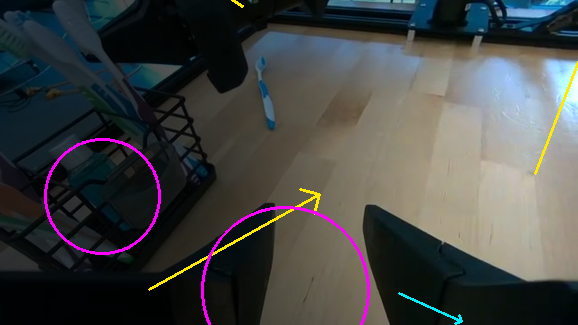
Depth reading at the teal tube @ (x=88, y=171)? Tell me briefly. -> 23.1 cm from the camera.
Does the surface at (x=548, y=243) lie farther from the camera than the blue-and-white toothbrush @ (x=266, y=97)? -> No.
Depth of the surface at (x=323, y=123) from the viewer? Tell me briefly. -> Maybe 38.0 cm.
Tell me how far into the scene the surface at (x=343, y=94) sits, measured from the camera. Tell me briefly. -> Maybe 42.2 cm.
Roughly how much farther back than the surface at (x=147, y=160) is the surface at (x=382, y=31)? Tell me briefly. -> Something like 33.5 cm.
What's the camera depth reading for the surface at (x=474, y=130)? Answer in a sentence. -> It's about 34.5 cm away.
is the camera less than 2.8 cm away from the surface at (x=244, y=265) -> No.
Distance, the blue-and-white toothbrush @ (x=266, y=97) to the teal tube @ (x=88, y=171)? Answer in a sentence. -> They're about 24.6 cm apart.
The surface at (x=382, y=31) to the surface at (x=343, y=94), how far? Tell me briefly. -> About 23.0 cm.
